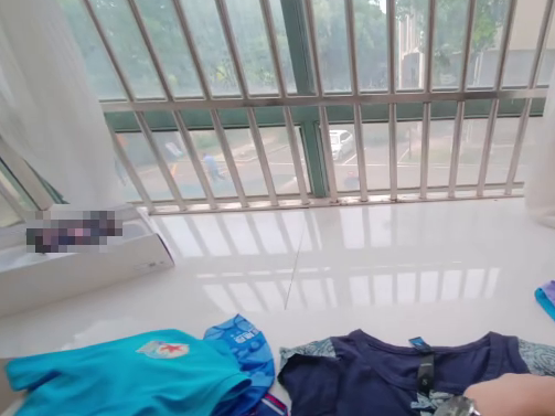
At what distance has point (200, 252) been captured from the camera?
59.17 inches

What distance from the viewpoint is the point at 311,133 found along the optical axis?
3.616 feet

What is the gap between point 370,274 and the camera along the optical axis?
4.505 ft

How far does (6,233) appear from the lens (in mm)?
1186

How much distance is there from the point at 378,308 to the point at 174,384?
4.173ft

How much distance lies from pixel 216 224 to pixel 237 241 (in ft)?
0.410

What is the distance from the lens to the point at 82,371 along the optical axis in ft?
1.391

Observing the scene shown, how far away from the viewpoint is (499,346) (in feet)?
1.213

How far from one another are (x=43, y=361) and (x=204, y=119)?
850mm

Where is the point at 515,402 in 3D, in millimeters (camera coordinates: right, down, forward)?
(182, 203, 210)

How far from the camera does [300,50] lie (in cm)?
97.5

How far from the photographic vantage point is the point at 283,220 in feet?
4.253

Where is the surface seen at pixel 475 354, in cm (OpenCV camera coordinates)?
(25.1, 25.2, 37.2)

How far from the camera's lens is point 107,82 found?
3.581 feet

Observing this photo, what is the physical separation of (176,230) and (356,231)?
0.657 meters

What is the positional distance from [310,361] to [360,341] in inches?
3.06

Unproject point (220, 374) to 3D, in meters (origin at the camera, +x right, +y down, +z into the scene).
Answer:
(-0.065, 0.251, 0.401)
